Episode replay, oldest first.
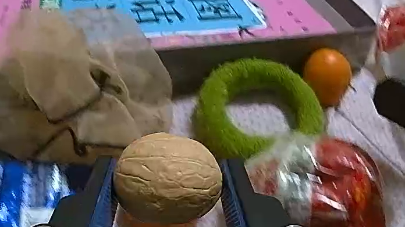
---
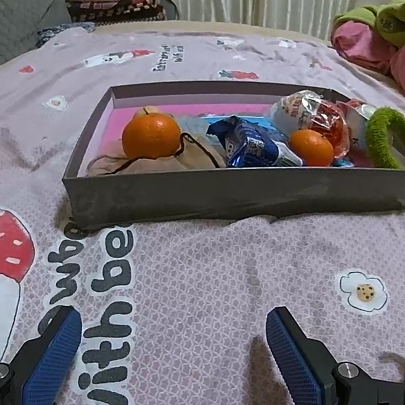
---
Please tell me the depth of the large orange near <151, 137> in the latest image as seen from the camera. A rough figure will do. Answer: 0.18 m, roughly.
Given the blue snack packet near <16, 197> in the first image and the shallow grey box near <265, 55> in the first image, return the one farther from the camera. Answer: the shallow grey box
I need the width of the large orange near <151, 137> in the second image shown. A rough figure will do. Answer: My estimate is 0.04 m.
